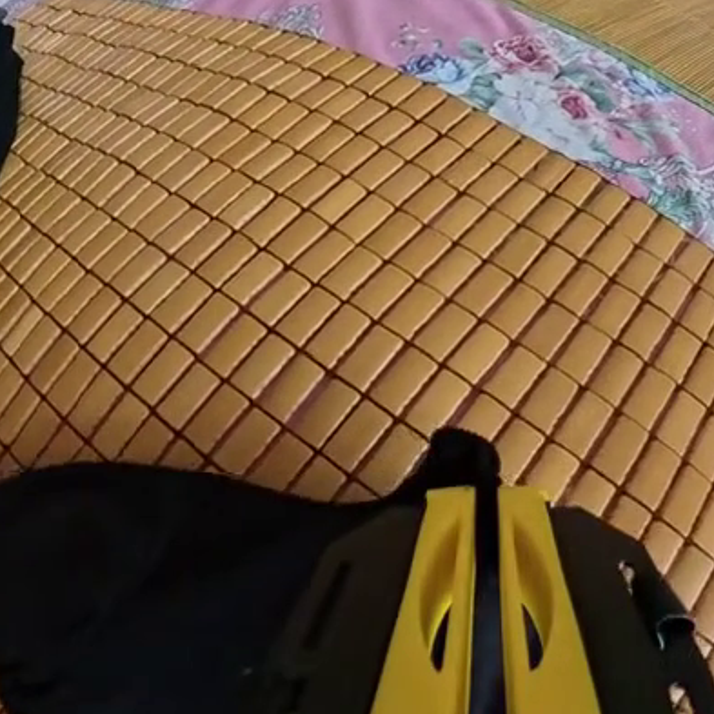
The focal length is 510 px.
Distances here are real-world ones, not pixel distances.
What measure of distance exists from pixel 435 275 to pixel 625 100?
279 mm

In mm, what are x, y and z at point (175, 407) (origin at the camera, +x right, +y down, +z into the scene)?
(-104, 25, 287)

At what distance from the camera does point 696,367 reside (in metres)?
0.269

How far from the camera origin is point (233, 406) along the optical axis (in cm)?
28.3

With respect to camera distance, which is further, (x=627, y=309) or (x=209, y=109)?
(x=209, y=109)

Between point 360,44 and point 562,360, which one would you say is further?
point 360,44

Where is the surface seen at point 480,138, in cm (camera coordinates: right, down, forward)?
(8.5, -16.9, 37.2)

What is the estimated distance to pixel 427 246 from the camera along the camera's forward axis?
1.060ft

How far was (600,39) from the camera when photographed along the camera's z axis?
0.454 meters

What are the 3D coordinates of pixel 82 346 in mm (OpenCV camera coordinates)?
(-177, -15, 315)

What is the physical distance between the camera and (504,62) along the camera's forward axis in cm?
42.5

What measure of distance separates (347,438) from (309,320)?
76 millimetres

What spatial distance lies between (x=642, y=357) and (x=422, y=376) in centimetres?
13.5

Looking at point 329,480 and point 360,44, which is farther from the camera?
point 360,44

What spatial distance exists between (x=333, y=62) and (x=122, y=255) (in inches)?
9.48

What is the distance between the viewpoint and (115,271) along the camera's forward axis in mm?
340

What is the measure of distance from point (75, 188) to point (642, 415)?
44.9 centimetres

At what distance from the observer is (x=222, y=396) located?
0.940 feet

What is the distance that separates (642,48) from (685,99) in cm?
9.0

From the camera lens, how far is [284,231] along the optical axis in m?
0.338

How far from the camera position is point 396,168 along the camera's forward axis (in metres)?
0.360
